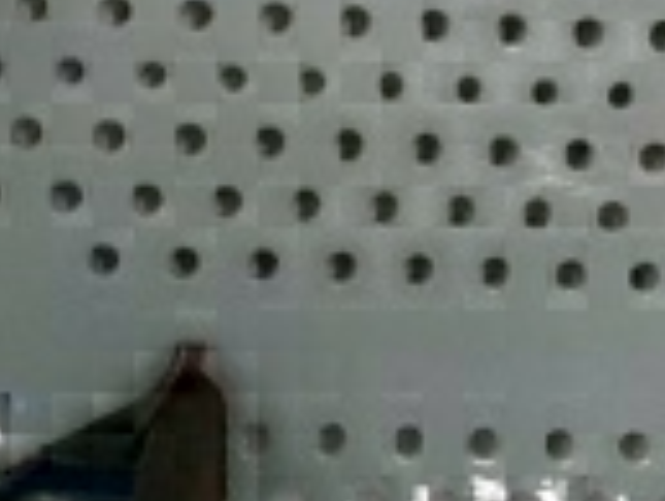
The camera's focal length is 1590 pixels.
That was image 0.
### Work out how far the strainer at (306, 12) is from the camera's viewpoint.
17.3 cm

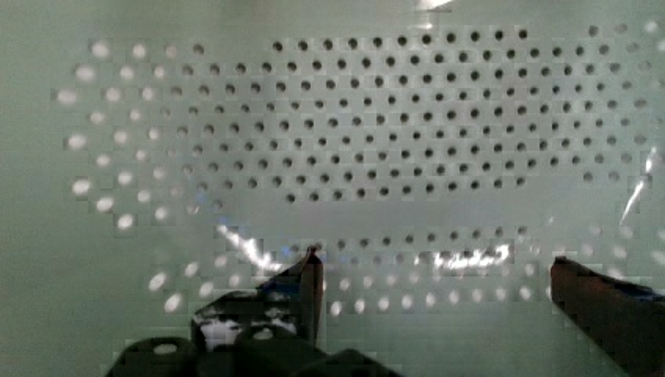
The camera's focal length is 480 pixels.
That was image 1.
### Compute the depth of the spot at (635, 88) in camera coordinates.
17.3 cm

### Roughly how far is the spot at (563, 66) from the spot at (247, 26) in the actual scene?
11.4 cm

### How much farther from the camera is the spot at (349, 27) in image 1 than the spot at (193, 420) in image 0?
2.3 cm

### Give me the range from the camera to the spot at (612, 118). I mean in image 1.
17.4 cm

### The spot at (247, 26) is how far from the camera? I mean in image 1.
17.2 cm

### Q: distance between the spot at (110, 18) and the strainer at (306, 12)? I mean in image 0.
2.2 cm

